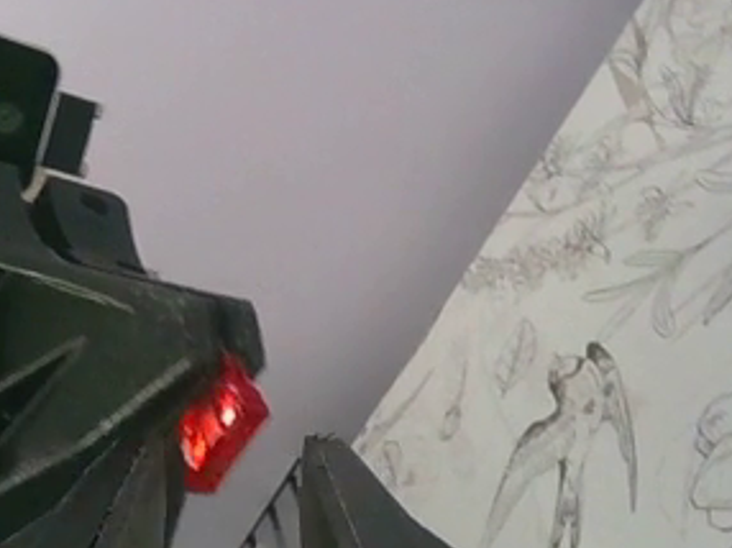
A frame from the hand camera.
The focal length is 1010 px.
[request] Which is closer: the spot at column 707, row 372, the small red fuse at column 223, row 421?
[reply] The small red fuse at column 223, row 421
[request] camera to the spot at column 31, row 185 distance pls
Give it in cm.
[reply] 27.4 centimetres
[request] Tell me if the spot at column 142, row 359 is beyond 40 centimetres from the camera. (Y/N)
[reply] N
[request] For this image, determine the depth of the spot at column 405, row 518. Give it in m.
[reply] 0.108 metres
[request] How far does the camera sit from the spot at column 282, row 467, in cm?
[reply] 75.2 centimetres
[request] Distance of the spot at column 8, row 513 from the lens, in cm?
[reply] 16.5 centimetres
